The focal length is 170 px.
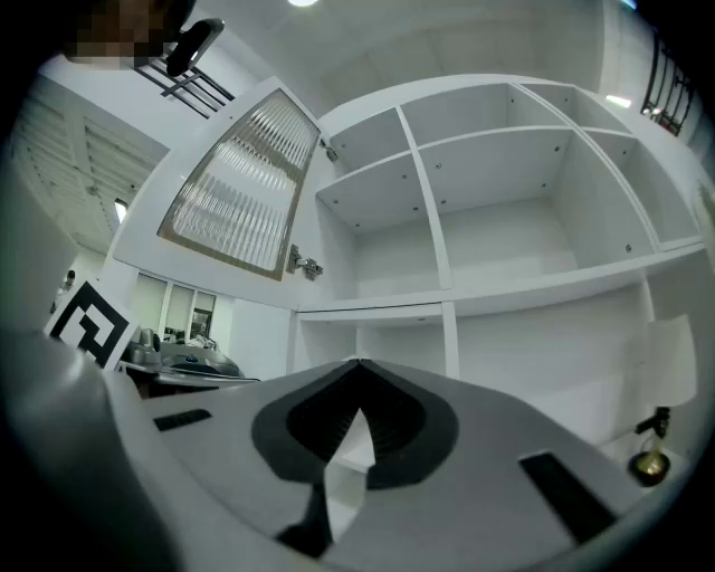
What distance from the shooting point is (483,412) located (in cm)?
4.4

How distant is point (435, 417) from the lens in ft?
0.155

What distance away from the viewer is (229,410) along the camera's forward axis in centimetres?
4.5
